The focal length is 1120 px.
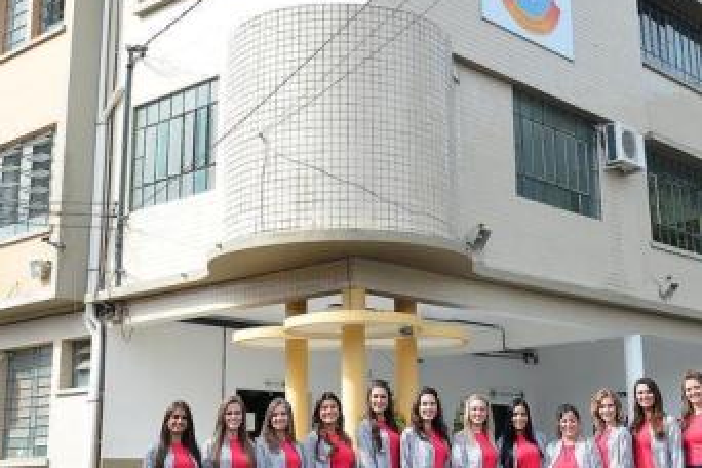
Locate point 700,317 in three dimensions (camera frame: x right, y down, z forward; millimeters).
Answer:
(6235, 1480, 19761)

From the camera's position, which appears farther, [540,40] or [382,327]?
[540,40]

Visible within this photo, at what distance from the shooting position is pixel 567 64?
17748 mm

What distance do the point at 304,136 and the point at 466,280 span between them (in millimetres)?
3324

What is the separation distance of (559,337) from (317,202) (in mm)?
6855

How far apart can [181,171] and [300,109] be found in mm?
3293

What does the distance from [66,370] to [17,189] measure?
3304 millimetres

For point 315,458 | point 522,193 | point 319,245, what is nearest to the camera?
point 315,458

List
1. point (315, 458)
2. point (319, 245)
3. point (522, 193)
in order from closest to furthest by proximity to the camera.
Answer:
point (315, 458) → point (319, 245) → point (522, 193)

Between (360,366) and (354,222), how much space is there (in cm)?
192

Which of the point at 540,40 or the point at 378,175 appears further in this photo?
the point at 540,40

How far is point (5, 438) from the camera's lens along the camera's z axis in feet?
61.4

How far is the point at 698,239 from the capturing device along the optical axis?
21.0 m

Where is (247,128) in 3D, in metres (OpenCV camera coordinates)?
(-1.29, -1.33, 14.17)

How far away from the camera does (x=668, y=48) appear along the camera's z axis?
2150cm

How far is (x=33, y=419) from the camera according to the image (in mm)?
18222

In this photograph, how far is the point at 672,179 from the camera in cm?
2058

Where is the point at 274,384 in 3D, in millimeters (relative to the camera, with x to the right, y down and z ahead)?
(-1246, 2455, 18420)

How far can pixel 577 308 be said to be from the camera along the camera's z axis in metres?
17.3

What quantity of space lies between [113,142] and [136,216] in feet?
4.84

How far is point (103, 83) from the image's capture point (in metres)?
18.2

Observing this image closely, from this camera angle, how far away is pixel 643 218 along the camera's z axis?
62.4 ft
